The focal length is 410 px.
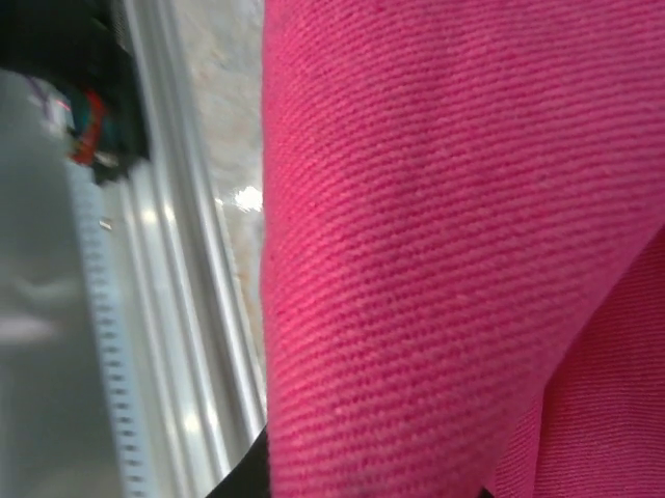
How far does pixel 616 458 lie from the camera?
0.129m

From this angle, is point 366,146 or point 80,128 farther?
point 80,128

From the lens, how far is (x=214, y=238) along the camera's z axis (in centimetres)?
24.7

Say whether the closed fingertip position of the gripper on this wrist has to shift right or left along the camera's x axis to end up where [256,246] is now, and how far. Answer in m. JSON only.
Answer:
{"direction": "left", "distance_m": 0.047}

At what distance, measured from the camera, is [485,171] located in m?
0.065

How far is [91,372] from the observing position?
0.344 meters

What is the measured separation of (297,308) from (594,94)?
0.061 metres

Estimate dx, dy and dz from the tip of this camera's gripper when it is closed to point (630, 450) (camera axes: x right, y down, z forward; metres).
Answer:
(0.091, 0.029, 0.033)

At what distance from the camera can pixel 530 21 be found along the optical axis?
6.9cm

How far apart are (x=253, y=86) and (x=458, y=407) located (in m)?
0.212

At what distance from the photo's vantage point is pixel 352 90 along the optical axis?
6.8 cm

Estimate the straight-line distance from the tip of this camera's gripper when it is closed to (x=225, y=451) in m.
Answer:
0.189

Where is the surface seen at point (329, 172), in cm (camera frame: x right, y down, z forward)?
(-0.1, -1.3, 6.7)

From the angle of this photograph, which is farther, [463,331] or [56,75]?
[56,75]

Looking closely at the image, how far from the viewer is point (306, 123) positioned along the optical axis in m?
0.071

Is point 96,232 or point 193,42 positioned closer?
point 193,42

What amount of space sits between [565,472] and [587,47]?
0.426ft

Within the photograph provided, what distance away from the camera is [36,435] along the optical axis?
1.354ft

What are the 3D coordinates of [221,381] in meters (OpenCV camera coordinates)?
(-0.070, 0.080, 0.248)

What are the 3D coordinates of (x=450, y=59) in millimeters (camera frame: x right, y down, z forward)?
(19, -32, 68)

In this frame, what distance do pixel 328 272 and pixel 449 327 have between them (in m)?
0.020

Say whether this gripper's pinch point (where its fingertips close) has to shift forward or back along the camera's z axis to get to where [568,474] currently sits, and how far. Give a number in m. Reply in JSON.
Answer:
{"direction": "forward", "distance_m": 0.038}

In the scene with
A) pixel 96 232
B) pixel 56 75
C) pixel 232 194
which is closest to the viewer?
pixel 232 194

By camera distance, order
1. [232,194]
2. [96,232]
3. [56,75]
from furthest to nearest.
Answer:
[96,232] > [56,75] > [232,194]

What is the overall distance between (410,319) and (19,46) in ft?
1.064

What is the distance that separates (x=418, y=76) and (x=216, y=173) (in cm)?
19.8

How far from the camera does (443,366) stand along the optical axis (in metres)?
0.060
